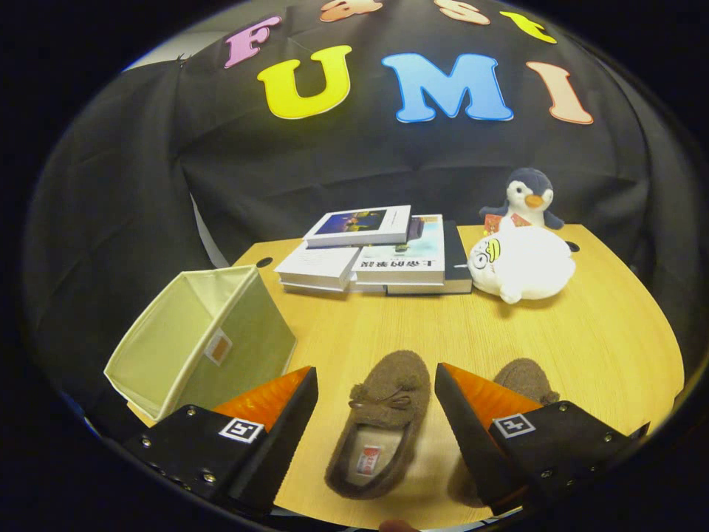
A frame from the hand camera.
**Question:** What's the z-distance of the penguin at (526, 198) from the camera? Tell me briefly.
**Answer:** Seen from the camera, the penguin at (526, 198) lies at a depth of 36.7cm.

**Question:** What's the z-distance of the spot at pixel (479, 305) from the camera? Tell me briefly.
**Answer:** Seen from the camera, the spot at pixel (479, 305) lies at a depth of 36.4cm.

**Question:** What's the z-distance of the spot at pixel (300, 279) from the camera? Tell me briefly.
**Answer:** Seen from the camera, the spot at pixel (300, 279) lies at a depth of 46.8cm.

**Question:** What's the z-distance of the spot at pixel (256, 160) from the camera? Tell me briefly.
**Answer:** Seen from the camera, the spot at pixel (256, 160) lies at a depth of 71.7cm.

